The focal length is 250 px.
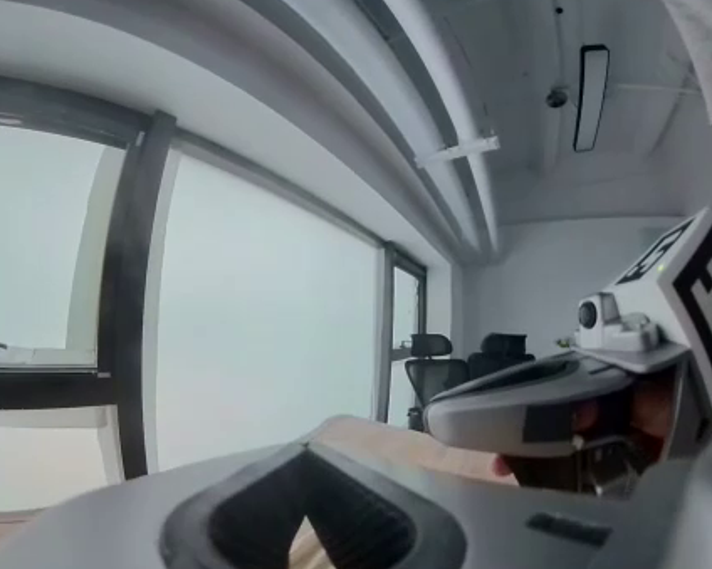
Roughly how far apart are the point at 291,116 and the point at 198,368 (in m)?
0.952

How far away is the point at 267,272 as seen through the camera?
107.0 centimetres

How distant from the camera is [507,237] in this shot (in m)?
3.089

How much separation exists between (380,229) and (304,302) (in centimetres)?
82.0

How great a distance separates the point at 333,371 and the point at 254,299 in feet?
2.200

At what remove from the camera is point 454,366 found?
1.647 metres

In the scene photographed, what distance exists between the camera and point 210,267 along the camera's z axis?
33.21 inches

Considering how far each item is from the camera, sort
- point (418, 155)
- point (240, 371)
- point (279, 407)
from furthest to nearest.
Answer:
point (418, 155)
point (279, 407)
point (240, 371)

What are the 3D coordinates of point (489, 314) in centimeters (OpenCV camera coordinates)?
(166.2, 33.6, 304.3)

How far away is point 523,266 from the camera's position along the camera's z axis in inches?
116.74

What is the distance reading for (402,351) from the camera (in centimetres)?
214.8

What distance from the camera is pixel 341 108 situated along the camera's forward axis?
3.294 ft

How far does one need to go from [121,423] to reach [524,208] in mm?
3803

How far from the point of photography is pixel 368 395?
5.637ft

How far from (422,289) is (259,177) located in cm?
202.3

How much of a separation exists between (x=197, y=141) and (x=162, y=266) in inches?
18.87

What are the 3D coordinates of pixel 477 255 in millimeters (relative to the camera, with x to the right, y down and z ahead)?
(1428, -352, 2945)

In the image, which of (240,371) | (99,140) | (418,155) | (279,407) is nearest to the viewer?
(99,140)

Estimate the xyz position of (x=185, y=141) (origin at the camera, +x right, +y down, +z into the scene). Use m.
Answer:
(-0.572, -0.536, 0.723)

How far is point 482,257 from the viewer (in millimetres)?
3002

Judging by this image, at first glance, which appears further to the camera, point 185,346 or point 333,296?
point 333,296

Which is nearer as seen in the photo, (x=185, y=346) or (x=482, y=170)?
(x=185, y=346)

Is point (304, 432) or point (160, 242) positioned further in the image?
point (304, 432)
